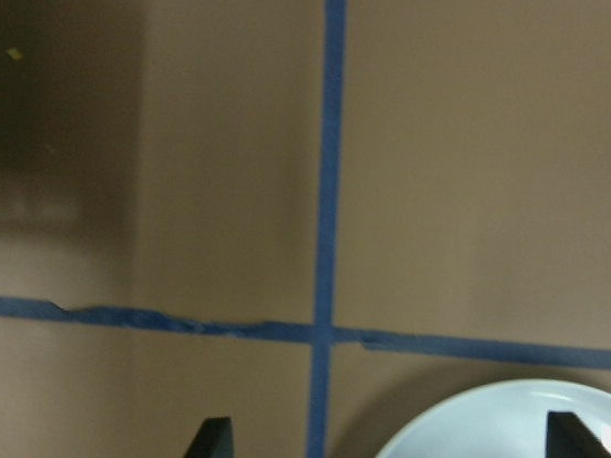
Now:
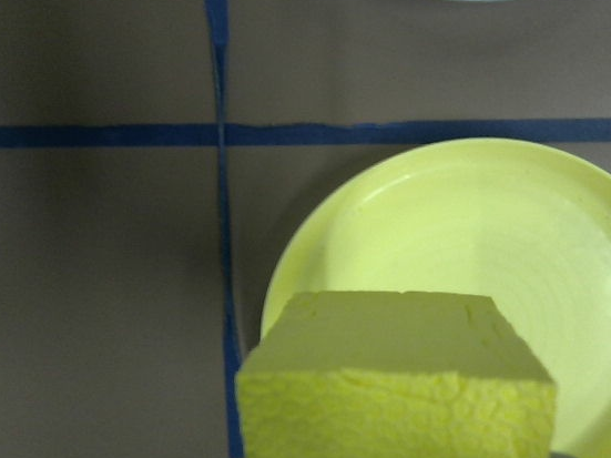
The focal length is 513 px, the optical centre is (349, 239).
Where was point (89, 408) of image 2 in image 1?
out of view
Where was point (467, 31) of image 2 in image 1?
out of view
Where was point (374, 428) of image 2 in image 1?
out of view
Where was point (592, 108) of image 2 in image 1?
out of view
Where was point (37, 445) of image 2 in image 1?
out of view
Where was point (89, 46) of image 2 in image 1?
out of view
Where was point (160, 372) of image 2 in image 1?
out of view
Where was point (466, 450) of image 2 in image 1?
out of view
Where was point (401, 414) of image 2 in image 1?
out of view
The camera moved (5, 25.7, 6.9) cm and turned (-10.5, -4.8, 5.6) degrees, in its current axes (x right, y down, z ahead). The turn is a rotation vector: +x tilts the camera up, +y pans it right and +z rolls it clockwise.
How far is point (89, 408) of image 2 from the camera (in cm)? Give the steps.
Same point in image 1: out of view, so can't triangulate
Depth ≈ 28.2 cm
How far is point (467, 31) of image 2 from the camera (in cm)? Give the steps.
Same point in image 1: out of view, so can't triangulate
Depth ≈ 23.2 cm
